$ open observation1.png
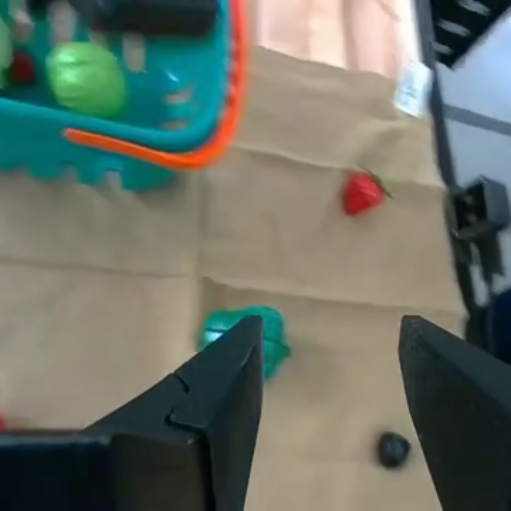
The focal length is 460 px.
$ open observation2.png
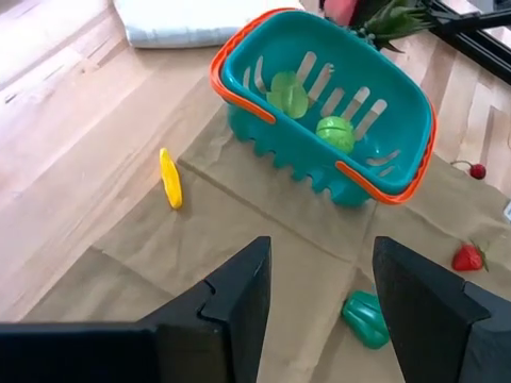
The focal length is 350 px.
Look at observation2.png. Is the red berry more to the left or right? right
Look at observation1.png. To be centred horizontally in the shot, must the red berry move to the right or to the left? left
